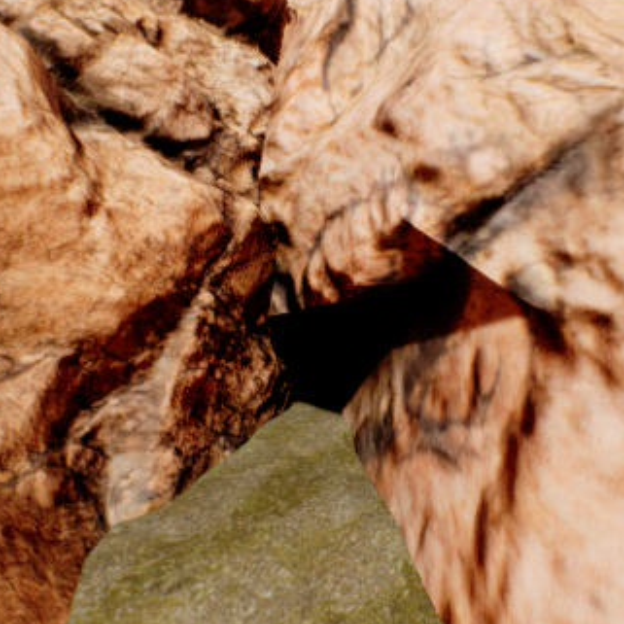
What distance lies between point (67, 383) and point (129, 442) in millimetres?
1568

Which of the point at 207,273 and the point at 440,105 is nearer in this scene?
the point at 440,105

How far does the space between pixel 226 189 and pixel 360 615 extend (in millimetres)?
7546

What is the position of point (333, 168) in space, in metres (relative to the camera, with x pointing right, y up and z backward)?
(0.38, 2.38, -10.12)

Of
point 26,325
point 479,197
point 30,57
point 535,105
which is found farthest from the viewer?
point 26,325

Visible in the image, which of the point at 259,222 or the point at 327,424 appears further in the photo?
the point at 327,424

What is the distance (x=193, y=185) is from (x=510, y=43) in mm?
5163

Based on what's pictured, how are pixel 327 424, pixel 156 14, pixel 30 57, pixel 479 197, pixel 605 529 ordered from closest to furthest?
pixel 605 529, pixel 479 197, pixel 30 57, pixel 156 14, pixel 327 424

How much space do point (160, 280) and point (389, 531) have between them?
518cm

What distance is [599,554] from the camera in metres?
5.59

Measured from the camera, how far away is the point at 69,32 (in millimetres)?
9732

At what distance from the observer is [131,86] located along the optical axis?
1017 centimetres

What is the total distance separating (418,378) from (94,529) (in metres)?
5.56

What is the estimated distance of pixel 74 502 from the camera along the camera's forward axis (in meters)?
10.1

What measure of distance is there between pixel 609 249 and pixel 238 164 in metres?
7.71

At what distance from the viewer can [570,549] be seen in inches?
232

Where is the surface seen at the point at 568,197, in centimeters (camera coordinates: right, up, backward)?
(293, 131, -675)

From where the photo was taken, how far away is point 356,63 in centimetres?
1056

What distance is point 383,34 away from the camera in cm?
1023

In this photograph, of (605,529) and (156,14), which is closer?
(605,529)

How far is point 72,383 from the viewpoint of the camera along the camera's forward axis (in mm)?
9913

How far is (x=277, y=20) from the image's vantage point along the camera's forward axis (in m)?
14.5

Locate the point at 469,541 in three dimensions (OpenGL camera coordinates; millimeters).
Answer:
(1920, -2745, -7469)
